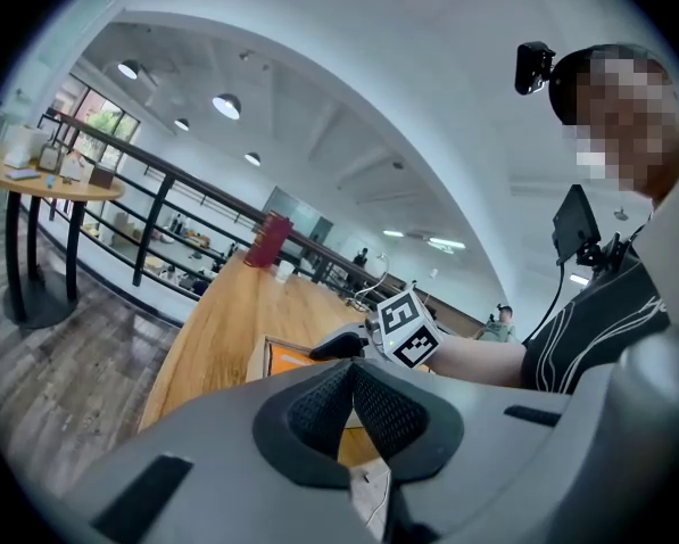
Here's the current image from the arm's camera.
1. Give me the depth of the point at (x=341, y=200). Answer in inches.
248
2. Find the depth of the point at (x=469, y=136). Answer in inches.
61
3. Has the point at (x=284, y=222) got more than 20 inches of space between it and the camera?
Yep
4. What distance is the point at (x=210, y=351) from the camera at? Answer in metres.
0.25
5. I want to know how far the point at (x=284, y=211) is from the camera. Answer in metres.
6.30
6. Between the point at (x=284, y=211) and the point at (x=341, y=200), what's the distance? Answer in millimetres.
2225
